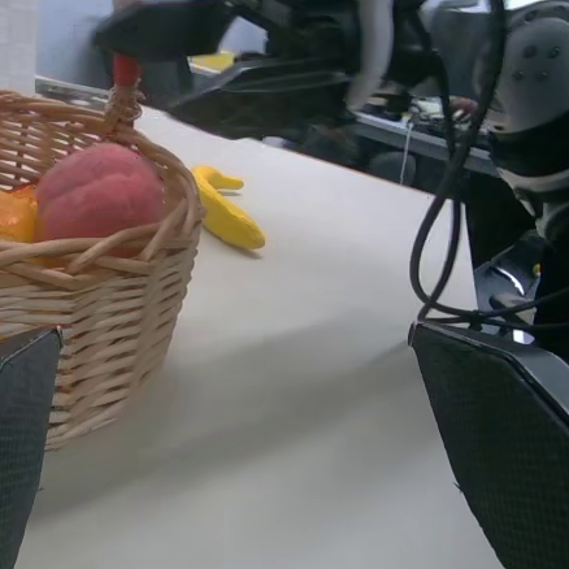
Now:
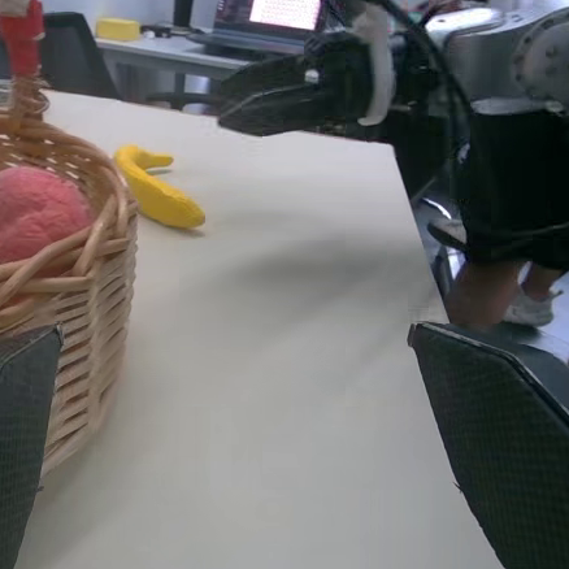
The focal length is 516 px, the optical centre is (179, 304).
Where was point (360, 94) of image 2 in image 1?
moved
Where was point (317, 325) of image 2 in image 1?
[355, 358]
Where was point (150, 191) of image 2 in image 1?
[217, 209]
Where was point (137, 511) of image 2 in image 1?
[155, 486]
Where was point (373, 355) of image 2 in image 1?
[405, 395]
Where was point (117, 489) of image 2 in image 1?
[141, 464]
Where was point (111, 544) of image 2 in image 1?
[126, 509]
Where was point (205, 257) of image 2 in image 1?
[259, 278]
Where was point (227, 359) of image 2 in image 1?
[263, 372]
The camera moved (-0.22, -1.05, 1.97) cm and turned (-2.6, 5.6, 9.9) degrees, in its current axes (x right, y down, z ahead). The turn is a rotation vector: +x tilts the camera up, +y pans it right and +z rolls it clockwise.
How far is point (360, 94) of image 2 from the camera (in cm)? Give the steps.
Match in image 1: it moved, so can't triangulate
Estimated depth ≈ 31.8 cm
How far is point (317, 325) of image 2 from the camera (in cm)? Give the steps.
Match in image 1: (355, 358)
Lens distortion: small
With the camera's turn undone = (355, 358) rotated by (2.6, -5.6, -9.9) degrees = (305, 308)
Disparity in y = 308 − 325 = -17 px
Pixels from centre = 308 − 304 = 4 px
Depth = (focal length × move down − pixels from centre × move ahead) ÷ disparity = (516 × (-1.05) − 4 × 1.97) ÷ (-17) = (-541.8 − 7.88) ÷ (-17) = -549.68 ÷ (-17) = 32.3 cm
